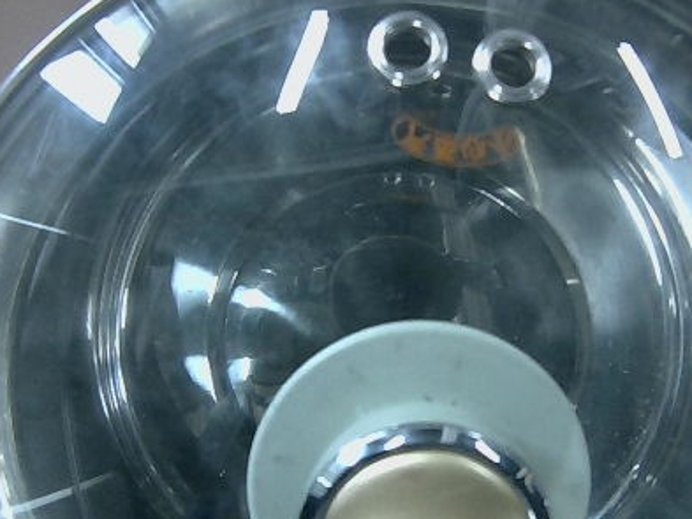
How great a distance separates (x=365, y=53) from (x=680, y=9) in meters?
0.071

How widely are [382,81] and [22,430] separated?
124mm

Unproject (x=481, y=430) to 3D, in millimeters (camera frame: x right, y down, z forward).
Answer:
(23, 29, 138)

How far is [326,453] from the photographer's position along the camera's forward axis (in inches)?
5.82

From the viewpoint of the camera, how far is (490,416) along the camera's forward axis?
0.469ft

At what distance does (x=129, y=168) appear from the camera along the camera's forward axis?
0.670ft

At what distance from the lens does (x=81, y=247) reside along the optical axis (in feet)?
0.682

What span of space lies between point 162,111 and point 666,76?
11.5 centimetres

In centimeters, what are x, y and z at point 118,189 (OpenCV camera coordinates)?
(-5.4, -1.7, 20.6)

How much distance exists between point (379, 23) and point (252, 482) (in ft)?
0.344

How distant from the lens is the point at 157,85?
7.63 inches

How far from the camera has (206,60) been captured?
19.3 centimetres

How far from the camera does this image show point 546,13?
18.2cm

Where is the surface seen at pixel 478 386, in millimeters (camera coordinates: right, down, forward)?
(24, 23, 147)

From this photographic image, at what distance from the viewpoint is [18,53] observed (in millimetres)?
322

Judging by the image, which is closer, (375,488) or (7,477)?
(375,488)

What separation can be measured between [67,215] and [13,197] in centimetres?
1.3

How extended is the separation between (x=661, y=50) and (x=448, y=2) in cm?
4.8

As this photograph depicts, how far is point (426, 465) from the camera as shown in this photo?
0.437 feet
